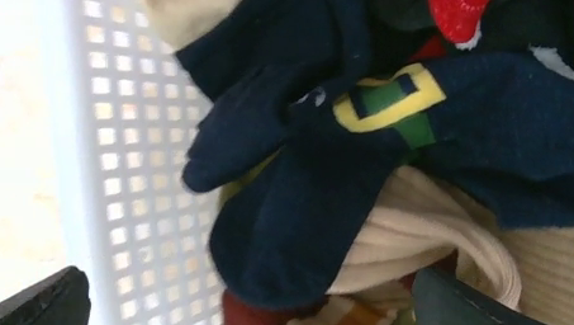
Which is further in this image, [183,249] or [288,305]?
[183,249]

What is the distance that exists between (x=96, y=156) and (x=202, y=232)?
0.07m

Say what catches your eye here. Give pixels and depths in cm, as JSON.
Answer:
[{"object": "navy sock", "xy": [327, 160], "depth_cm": 21.7}]

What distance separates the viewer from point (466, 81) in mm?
200

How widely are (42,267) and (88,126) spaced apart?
0.17m

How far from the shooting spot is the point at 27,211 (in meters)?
0.35

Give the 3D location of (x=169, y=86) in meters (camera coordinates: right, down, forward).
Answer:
(-0.056, -0.035, 0.260)

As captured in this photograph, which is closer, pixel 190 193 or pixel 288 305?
pixel 288 305

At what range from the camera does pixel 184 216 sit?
10.30 inches

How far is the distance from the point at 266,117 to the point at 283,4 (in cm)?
6.6

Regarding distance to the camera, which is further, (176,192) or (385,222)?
(176,192)

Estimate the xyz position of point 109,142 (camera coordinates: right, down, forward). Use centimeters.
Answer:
(-7.4, -0.8, 22.7)

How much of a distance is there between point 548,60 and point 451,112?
0.04 meters

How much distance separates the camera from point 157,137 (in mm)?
250

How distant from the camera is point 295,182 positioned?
215mm

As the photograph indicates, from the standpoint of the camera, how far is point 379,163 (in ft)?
0.74

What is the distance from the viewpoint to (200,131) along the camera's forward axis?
0.23 m

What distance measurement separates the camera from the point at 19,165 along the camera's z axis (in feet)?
1.15
